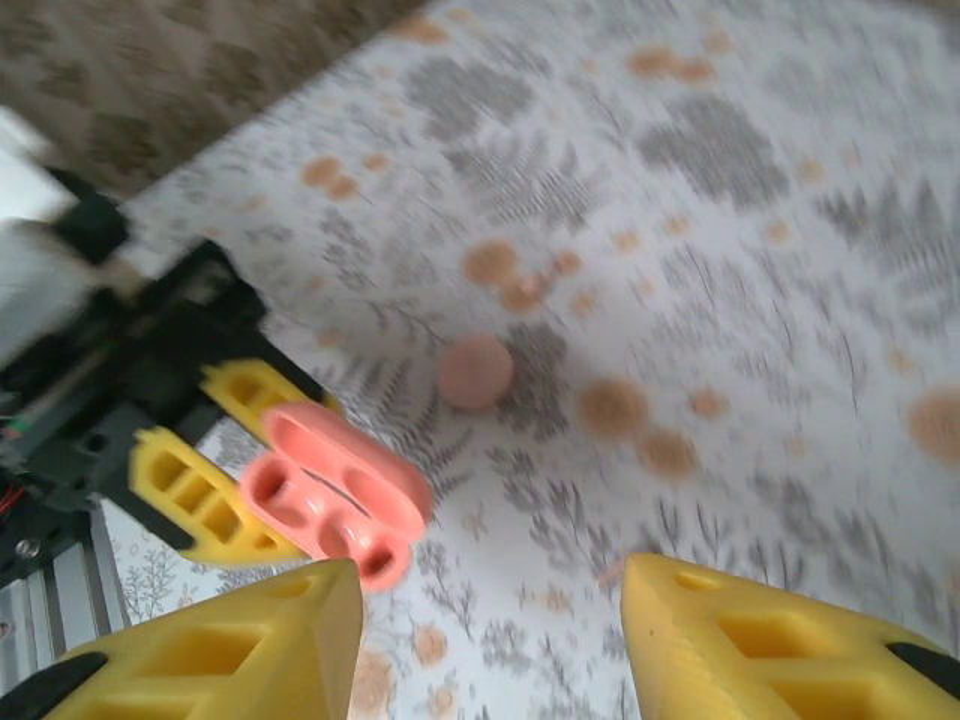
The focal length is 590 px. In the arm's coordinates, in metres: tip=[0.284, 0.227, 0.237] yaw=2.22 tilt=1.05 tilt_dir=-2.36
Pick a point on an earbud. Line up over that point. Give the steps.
Earbud: at (531, 284)
Going straight down, the gripper lands at: (598, 693)
Gap right in the picture ≈ -0.015 m
Gap up in the picture ≈ 0.248 m
Picture right, in the arm's axes = (cos(yaw), sin(yaw)) = (cos(2.22), sin(2.22)) = (-0.605, 0.797)
Picture up, in the arm's axes = (-sin(yaw), cos(yaw)) = (-0.797, -0.605)
Move = gap right × picture right + gap up × picture up = -0.015 × (-0.605, 0.797) + 0.248 × (-0.797, -0.605) = (-0.189, -0.162) m
Goal = tip + move = (0.284, 0.227) + (-0.189, -0.162) = (0.095, 0.065) m
Distance to move = √((-0.189)² + (-0.162)²) = 0.249 m
Lined up before moving (within 0.02 m)? 0.249 ≥ 0.02, so no
